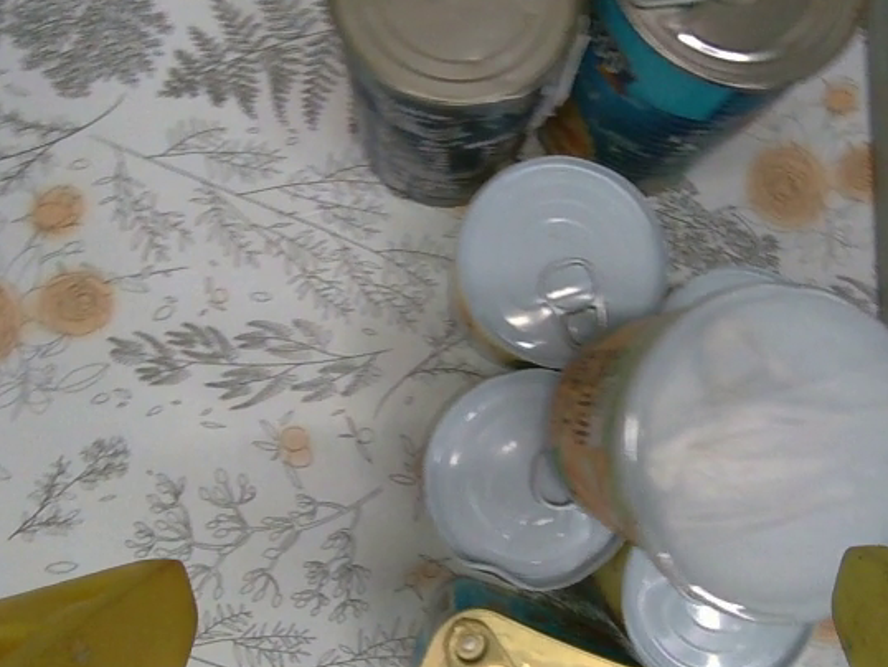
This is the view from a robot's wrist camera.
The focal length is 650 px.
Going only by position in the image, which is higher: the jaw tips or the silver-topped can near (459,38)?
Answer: The silver-topped can near (459,38) is higher in the image.
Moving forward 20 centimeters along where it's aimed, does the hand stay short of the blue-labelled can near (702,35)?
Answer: no
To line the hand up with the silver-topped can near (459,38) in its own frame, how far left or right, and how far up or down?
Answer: The alignment correction needed for the silver-topped can near (459,38) in the tool frame is 1.4 centimeters to the left and 7.2 centimeters up.
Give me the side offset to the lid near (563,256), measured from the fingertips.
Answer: 2.0 centimeters to the right to line up with the lid near (563,256).
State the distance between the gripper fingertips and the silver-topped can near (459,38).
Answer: Around 15.1 centimeters, I'd say.
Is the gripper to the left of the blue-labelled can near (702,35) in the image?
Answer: yes
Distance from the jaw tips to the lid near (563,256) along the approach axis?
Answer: Something like 14.9 centimeters.
